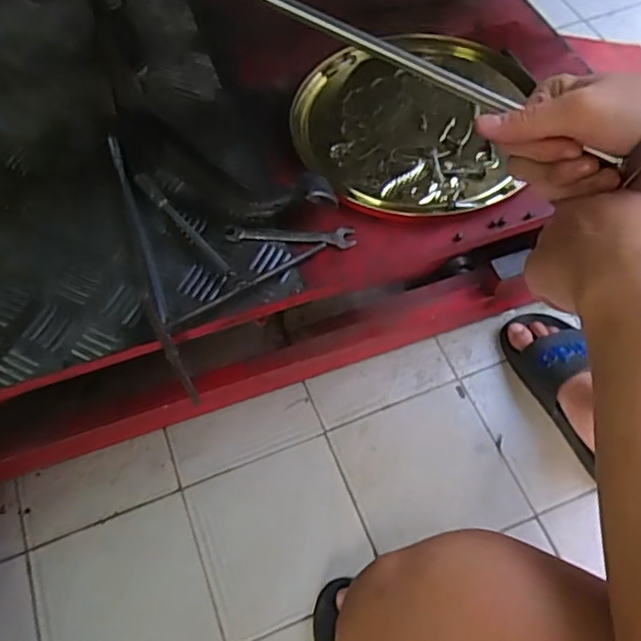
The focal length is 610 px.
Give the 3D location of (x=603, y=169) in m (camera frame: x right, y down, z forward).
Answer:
(0.160, -0.085, 0.345)

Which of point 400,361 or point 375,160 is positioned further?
point 400,361

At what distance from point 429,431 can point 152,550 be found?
38.3 cm

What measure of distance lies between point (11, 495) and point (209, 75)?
1.927 feet

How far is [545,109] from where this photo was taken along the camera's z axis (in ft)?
1.09

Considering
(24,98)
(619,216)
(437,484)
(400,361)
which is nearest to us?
(619,216)

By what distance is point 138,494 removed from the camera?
789 mm

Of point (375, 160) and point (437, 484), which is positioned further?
point (437, 484)

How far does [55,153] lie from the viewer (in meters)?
0.66

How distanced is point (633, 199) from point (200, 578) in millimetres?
639

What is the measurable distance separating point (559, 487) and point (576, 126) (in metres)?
0.56

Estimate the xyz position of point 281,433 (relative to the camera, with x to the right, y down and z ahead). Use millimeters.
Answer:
(-53, 151, 818)

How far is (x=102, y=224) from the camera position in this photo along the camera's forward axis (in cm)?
58.5

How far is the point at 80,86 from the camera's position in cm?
70.2

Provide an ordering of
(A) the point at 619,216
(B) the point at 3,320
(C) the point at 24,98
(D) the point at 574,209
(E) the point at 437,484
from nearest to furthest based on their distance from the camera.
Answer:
1. (A) the point at 619,216
2. (D) the point at 574,209
3. (B) the point at 3,320
4. (C) the point at 24,98
5. (E) the point at 437,484

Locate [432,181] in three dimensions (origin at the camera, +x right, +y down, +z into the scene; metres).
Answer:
(0.110, -0.136, 0.597)

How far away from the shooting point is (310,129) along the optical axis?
2.110ft

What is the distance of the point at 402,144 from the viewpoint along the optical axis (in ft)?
2.04

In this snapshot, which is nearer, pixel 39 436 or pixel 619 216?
pixel 619 216

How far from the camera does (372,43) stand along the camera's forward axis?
0.37 meters

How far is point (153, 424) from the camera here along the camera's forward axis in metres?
0.81

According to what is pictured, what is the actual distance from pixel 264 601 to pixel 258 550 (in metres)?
0.06

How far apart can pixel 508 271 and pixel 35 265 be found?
554 millimetres
